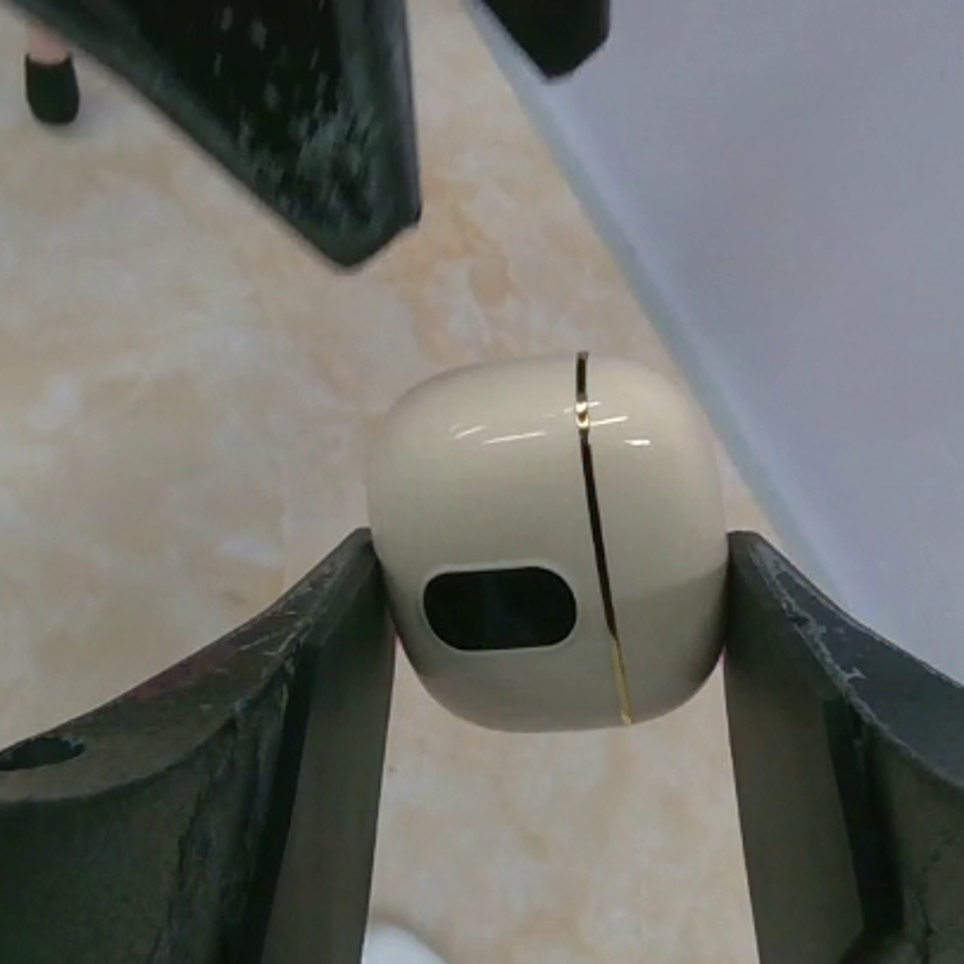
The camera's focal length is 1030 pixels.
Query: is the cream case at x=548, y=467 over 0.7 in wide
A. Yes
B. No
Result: A. Yes
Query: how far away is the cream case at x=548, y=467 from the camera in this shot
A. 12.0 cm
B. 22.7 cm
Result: A. 12.0 cm
